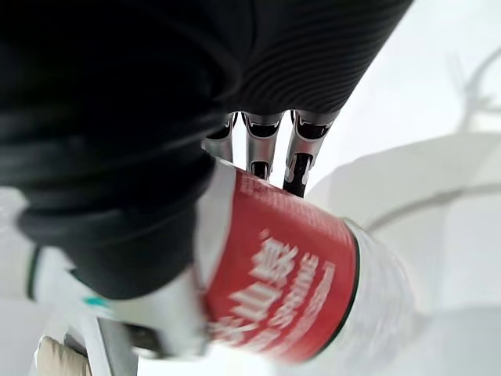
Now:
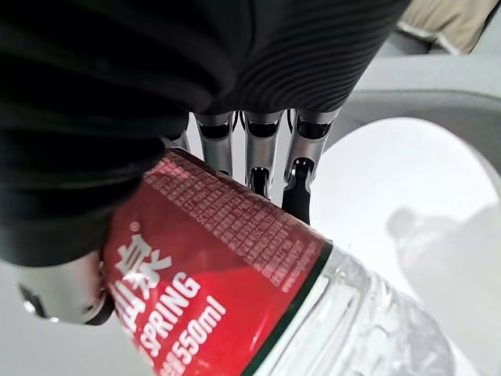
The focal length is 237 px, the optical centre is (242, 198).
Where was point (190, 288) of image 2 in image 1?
moved
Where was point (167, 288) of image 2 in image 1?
moved
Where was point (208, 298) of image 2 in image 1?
moved
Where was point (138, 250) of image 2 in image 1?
moved
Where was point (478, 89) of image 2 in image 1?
out of view
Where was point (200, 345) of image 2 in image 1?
moved
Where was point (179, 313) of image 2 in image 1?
moved
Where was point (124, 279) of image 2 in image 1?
moved
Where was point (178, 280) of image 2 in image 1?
moved
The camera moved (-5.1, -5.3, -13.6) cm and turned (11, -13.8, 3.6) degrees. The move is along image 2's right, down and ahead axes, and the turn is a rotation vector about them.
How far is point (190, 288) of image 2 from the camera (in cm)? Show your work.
In image 1: it moved, so can't triangulate
Depth by eye ≈ 6.4 cm
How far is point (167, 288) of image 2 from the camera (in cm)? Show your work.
In image 1: it moved, so can't triangulate
Depth by eye ≈ 6.7 cm
